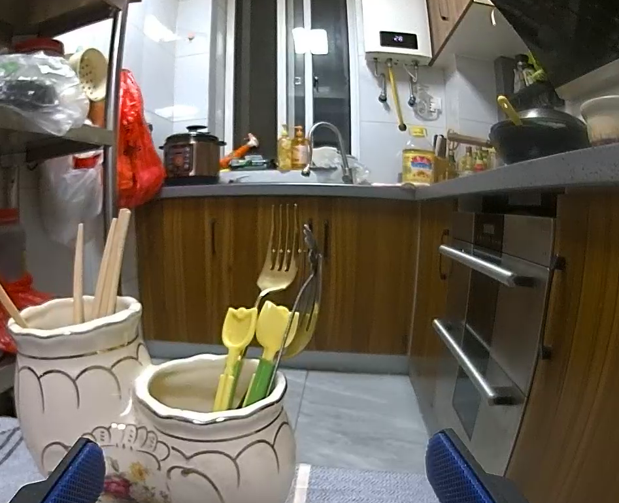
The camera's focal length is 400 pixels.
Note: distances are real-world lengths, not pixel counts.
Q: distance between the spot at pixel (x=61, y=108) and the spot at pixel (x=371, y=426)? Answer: About 1251 millimetres
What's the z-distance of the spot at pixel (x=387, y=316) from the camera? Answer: About 1639 millimetres
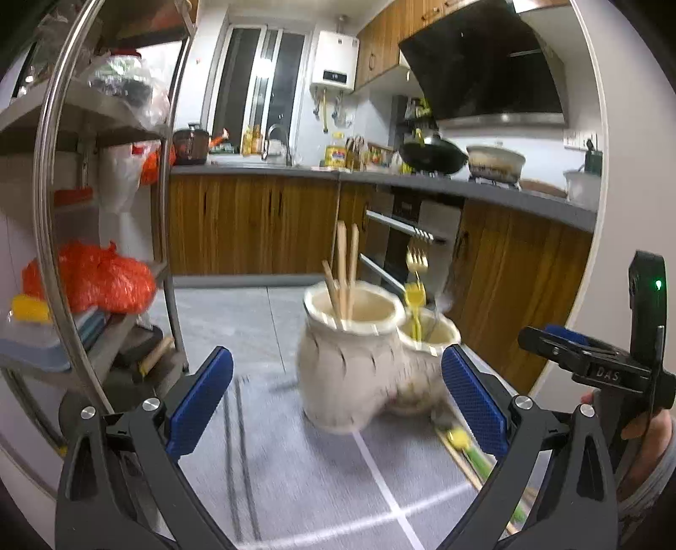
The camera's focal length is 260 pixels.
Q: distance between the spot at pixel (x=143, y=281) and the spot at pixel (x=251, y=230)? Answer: About 1074 millimetres
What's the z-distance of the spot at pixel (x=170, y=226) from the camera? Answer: About 1349 millimetres
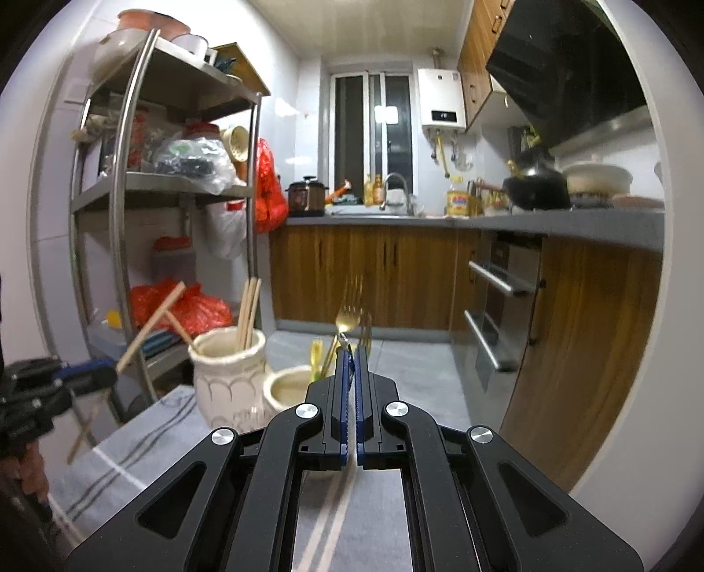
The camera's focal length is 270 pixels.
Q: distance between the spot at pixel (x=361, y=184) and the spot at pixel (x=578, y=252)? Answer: About 2075 millimetres
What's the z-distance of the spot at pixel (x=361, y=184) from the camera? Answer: About 2205 millimetres
